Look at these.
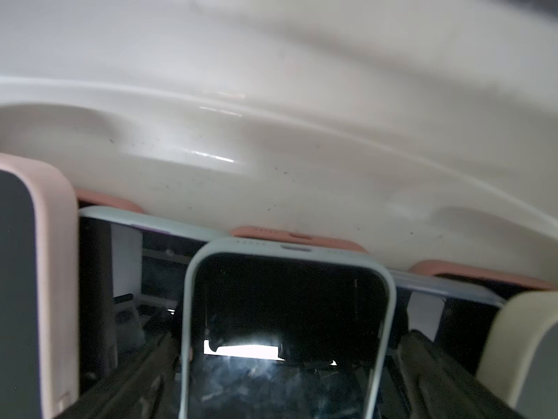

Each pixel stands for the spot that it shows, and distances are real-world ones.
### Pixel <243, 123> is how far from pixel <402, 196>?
82mm

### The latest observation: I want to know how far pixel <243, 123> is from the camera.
108mm

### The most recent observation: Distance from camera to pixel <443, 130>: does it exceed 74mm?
yep

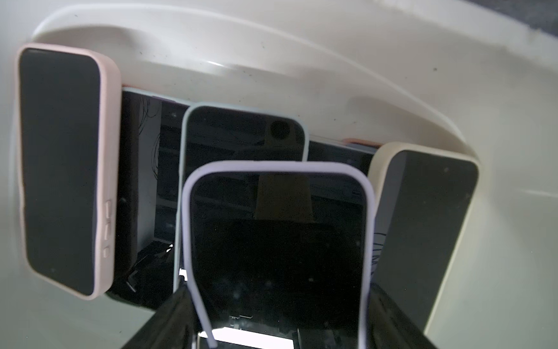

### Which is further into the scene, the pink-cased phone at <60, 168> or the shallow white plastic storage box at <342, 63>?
the pink-cased phone

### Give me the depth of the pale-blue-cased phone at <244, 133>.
125mm

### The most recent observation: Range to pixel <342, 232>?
86mm

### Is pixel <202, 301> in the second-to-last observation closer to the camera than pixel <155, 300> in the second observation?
yep

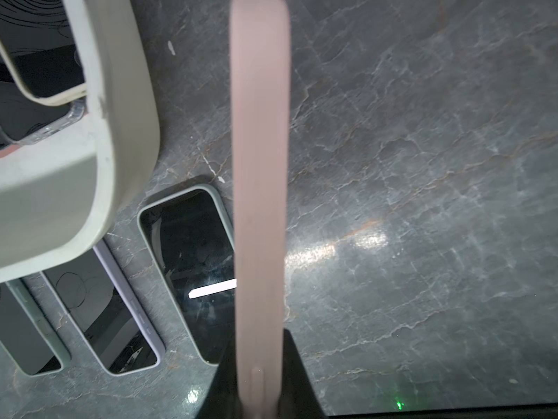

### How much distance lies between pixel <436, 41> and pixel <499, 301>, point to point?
168mm

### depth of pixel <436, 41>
142mm

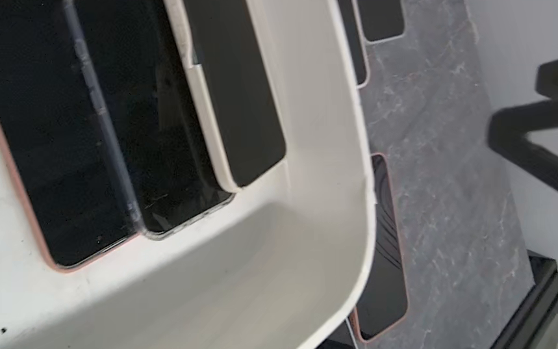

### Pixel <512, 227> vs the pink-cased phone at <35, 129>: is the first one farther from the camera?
yep

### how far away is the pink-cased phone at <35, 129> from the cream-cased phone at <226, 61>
122mm

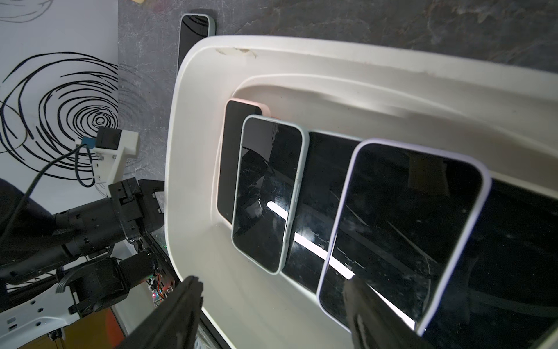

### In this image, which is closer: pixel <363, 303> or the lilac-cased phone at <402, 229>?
pixel <363, 303>

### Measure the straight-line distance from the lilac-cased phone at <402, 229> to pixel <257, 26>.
250mm

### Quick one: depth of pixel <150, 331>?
61mm

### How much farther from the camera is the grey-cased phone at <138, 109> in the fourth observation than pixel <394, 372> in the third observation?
48mm

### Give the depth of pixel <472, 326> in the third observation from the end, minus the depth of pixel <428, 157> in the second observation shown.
65mm

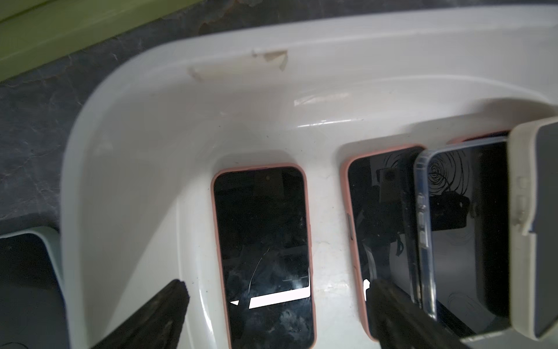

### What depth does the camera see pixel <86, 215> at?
82mm

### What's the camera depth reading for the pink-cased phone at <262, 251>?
156mm

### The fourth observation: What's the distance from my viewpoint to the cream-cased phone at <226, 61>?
281mm

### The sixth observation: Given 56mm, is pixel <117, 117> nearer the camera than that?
nope

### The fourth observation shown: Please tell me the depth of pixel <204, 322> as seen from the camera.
289mm

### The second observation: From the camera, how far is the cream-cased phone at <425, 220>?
134mm

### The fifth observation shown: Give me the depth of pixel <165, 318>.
67mm

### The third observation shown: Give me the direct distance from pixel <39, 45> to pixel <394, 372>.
334mm

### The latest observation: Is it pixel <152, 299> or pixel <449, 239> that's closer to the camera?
pixel <152, 299>

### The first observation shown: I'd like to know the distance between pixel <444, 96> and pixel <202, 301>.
130mm

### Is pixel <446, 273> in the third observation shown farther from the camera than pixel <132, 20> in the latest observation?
yep

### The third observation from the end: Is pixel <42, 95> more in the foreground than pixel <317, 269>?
yep

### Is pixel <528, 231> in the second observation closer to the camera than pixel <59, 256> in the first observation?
nope

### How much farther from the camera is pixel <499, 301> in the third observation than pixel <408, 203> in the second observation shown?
54mm

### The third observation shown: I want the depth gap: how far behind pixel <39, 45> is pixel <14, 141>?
32mm

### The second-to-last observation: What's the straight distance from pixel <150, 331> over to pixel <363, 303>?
79mm

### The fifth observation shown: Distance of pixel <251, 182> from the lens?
208mm

